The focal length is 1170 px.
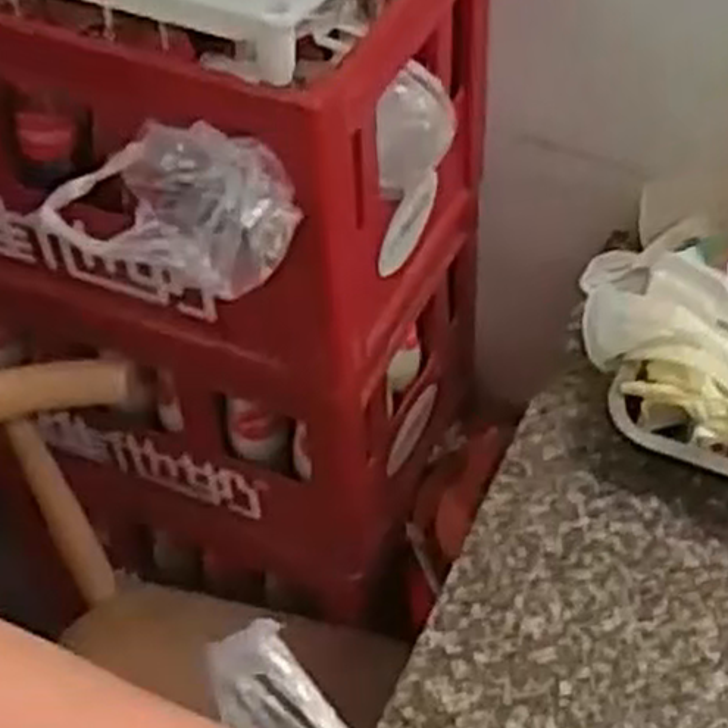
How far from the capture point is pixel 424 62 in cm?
80.4

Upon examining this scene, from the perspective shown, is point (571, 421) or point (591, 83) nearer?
point (571, 421)

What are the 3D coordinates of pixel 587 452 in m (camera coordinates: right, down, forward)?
(0.158, 0.063, 0.812)

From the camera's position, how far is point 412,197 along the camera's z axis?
0.867 m

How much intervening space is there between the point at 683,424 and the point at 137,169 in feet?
1.319

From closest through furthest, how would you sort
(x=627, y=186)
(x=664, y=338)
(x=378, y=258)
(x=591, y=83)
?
(x=664, y=338) → (x=378, y=258) → (x=627, y=186) → (x=591, y=83)

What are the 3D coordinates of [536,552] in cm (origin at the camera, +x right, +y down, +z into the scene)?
(11.4, 12.4, 75.7)

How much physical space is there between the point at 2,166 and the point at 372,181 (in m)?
0.270

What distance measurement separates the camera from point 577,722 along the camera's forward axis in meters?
0.677

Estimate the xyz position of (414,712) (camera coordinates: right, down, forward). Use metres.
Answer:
(0.030, 0.210, 0.693)

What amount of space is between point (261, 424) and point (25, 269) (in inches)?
8.53

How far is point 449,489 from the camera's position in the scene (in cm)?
113.8

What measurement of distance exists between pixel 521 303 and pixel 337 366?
0.999 feet

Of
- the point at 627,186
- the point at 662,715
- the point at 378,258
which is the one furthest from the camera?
the point at 627,186

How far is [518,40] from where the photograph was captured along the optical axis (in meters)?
1.049

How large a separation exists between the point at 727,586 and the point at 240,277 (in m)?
0.366

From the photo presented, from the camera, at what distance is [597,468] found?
80.9 cm

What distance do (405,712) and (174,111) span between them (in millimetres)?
389

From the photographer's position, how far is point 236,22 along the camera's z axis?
2.179 ft

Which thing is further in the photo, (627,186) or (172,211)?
(627,186)

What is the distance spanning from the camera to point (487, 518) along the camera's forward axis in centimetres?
77.9

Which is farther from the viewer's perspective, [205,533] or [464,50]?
[205,533]

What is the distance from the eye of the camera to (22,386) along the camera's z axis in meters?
0.896
